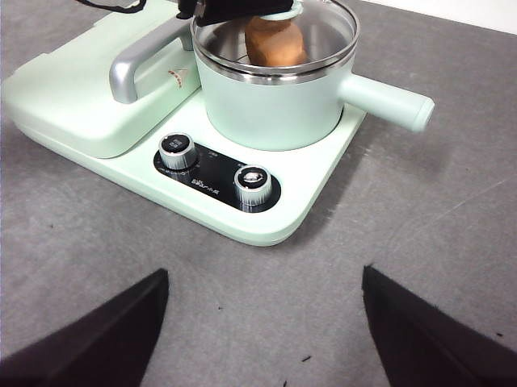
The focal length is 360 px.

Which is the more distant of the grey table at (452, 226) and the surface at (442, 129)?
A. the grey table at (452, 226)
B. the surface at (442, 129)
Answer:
B
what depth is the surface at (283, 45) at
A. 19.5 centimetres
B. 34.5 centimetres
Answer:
B
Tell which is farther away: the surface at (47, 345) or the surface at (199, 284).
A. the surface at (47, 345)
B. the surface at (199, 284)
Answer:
B
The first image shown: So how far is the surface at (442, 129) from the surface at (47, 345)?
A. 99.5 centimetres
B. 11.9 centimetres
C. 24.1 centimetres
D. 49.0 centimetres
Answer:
D
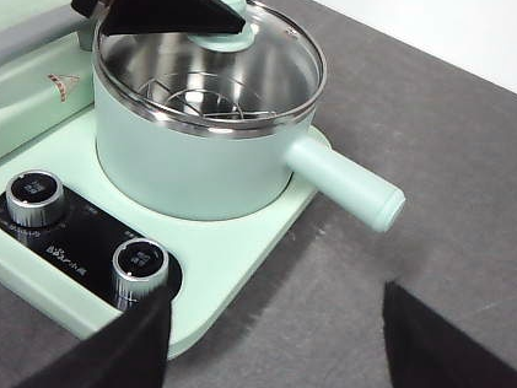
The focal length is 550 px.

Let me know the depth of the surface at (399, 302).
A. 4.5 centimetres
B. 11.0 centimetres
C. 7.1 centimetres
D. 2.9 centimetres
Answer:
B
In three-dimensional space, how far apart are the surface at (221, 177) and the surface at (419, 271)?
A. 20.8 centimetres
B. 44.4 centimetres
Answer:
A
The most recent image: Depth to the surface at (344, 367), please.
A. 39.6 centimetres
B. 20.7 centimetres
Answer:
A
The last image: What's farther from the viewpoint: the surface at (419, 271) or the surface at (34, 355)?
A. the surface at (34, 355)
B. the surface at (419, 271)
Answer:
B
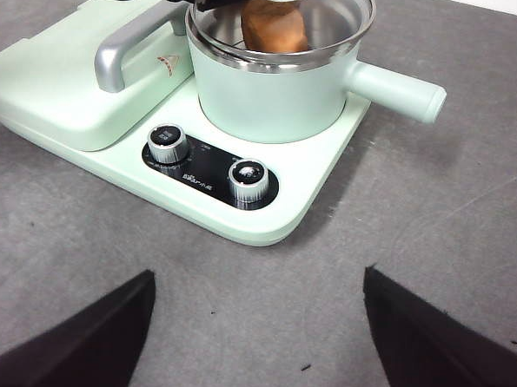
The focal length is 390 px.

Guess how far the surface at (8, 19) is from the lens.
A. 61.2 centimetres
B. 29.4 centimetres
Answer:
A
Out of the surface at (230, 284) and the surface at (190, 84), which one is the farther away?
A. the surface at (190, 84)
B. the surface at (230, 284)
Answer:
A
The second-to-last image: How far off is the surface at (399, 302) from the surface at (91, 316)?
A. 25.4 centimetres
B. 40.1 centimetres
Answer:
A
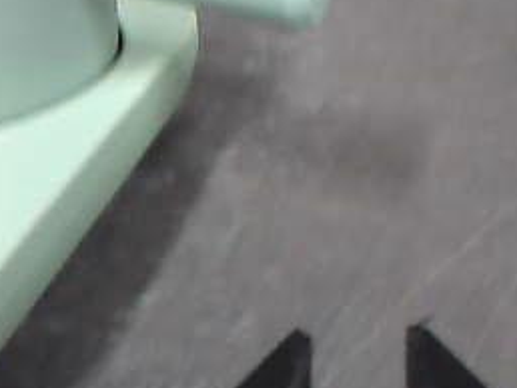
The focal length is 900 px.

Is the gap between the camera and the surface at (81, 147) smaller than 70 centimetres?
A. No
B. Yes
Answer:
B
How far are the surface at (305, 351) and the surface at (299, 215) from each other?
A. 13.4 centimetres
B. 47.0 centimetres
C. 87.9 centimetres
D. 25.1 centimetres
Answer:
D
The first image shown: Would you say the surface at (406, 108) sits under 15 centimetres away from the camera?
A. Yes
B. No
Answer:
B
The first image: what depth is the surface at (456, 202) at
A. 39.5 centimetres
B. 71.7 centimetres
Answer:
A
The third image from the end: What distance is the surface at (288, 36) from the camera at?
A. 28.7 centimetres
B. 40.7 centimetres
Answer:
B
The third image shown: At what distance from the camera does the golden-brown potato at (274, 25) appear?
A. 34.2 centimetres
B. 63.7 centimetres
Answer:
A
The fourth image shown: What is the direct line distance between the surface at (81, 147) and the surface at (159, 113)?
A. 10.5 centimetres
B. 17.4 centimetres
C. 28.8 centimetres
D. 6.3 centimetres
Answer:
D
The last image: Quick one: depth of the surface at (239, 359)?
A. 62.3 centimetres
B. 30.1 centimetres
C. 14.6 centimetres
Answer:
B
